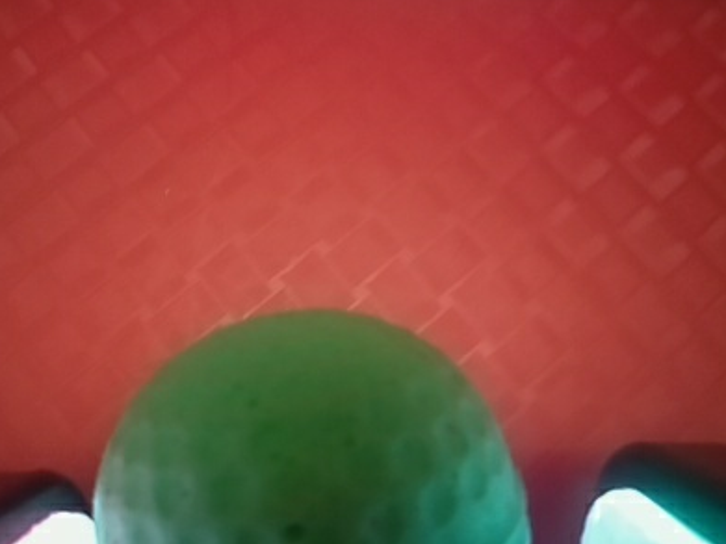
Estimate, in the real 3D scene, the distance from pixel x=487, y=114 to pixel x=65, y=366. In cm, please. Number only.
7.1

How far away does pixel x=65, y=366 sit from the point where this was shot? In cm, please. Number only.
8.1

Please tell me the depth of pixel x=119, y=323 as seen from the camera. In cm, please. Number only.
8.3

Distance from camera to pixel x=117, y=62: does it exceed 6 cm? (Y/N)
Y.

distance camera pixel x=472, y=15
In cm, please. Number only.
9.6

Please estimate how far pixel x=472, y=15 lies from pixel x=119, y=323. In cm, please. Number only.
7.0

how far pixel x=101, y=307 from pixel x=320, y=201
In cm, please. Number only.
3.4

